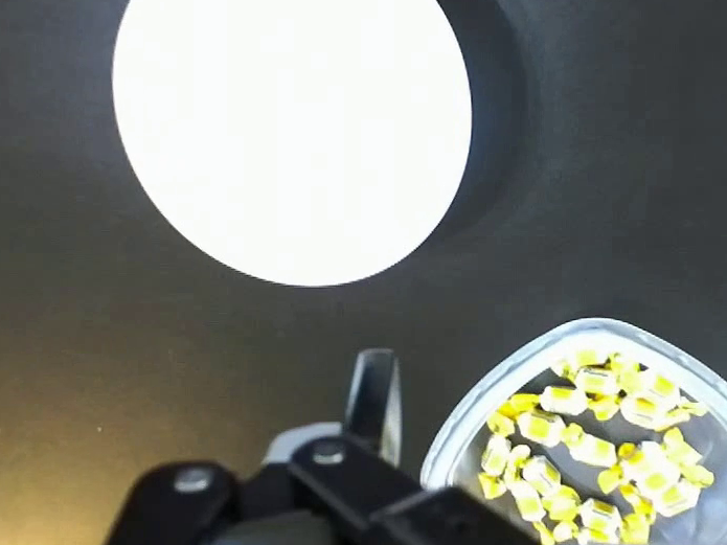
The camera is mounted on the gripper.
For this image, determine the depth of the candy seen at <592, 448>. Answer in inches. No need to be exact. Depth: 17 inches.
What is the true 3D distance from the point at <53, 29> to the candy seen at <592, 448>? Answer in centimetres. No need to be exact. 38 centimetres or so.
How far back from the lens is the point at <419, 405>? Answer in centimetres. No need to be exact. About 47 centimetres.
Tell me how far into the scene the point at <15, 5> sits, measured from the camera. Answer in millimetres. Roughly 462 millimetres.
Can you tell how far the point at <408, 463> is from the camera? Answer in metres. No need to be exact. It's about 0.48 metres away.
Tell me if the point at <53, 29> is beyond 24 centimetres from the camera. Yep.
